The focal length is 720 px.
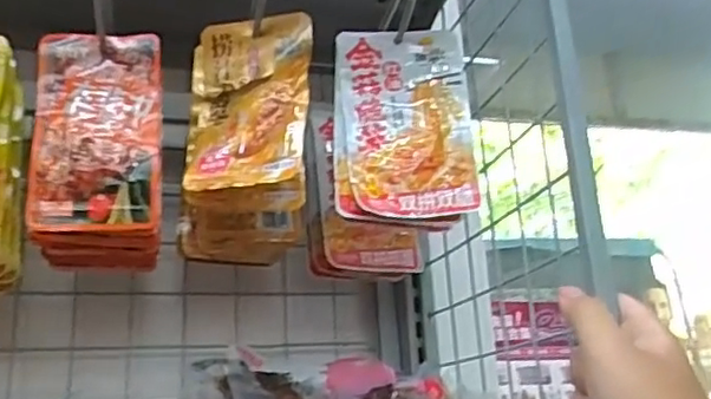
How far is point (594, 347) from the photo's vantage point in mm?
380

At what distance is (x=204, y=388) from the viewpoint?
23.99 inches

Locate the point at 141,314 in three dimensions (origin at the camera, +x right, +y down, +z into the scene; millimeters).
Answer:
(-206, 111, 692)

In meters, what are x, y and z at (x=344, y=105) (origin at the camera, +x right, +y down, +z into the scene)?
(-0.009, -0.073, 0.563)

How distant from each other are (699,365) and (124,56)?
1.112 meters

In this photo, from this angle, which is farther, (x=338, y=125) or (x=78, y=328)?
(x=78, y=328)

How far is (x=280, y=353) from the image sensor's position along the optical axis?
71.7 cm

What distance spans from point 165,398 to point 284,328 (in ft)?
0.429

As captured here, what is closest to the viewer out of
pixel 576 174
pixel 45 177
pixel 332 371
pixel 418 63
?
pixel 576 174

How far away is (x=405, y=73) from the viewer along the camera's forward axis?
574 millimetres

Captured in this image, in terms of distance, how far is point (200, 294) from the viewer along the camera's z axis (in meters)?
0.716

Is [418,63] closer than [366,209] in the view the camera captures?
No

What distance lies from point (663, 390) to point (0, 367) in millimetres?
561

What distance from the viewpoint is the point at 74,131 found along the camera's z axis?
0.530 meters

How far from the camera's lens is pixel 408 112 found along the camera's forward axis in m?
0.561

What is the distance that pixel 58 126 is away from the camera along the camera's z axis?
0.530m

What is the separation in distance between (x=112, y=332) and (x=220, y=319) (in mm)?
101

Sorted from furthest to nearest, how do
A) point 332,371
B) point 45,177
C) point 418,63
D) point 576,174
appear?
point 332,371
point 418,63
point 45,177
point 576,174

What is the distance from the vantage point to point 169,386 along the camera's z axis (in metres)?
0.681

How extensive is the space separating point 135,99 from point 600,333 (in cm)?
36.8

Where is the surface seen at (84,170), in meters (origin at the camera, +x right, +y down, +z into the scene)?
(-0.197, -0.021, 0.523)

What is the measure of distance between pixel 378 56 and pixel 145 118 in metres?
0.189

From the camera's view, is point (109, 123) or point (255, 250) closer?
point (109, 123)
